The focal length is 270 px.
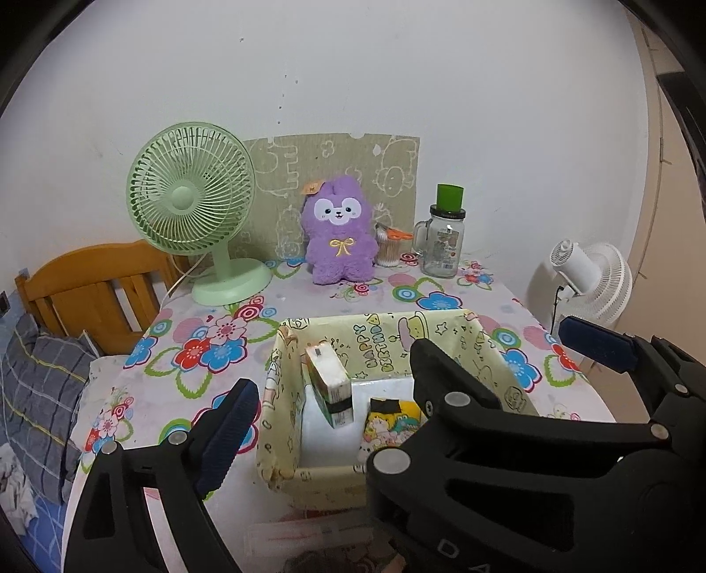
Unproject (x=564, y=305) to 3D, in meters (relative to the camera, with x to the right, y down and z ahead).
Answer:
(0.609, -0.007, 0.624)

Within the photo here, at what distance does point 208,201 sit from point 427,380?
1.244 feet

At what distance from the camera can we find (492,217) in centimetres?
62.8

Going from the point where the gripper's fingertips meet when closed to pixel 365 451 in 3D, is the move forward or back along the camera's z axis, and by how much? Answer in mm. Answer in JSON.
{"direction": "forward", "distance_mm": 81}

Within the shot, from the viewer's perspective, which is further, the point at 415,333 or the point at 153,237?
the point at 153,237

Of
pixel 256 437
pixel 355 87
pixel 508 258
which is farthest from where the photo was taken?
pixel 508 258

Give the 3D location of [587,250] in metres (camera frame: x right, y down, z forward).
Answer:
(0.723, -0.181, 0.607)

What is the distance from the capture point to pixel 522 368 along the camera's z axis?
1.060ft

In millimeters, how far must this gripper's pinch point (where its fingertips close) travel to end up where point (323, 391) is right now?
105

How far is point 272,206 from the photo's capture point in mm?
553

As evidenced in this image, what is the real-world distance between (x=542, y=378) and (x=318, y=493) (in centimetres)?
32.7

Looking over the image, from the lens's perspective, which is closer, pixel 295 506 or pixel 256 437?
pixel 295 506

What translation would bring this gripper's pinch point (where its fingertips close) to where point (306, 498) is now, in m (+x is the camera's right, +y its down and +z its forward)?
(-0.032, 0.091, 0.015)

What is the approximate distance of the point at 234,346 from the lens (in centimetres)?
36.6

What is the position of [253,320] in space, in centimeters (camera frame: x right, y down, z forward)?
(-16.6, 2.0, 41.8)

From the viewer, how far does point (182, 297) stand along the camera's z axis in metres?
0.477

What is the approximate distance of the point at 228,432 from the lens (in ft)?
0.271

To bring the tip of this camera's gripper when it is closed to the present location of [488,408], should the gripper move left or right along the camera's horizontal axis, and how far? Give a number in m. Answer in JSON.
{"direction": "right", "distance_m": 0.034}

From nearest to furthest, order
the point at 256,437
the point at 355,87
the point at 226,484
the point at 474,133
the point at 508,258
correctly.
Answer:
1. the point at 226,484
2. the point at 256,437
3. the point at 355,87
4. the point at 474,133
5. the point at 508,258

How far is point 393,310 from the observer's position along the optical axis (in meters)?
0.445

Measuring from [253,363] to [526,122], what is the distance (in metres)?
0.823

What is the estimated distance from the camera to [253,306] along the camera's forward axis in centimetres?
45.3

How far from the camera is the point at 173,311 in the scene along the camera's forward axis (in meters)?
0.436

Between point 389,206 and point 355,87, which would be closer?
point 355,87

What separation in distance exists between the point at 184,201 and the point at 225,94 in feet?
1.018

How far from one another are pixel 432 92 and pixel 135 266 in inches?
32.54

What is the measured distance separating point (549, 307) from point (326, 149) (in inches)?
36.13
